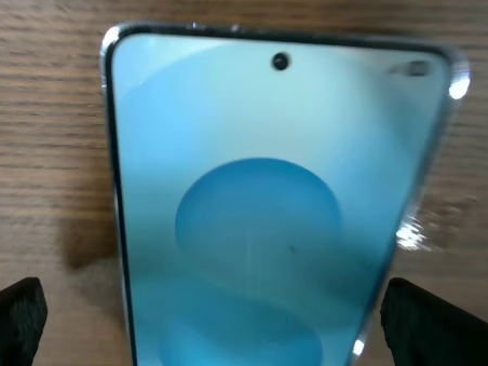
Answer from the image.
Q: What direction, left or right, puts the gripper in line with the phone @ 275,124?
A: right
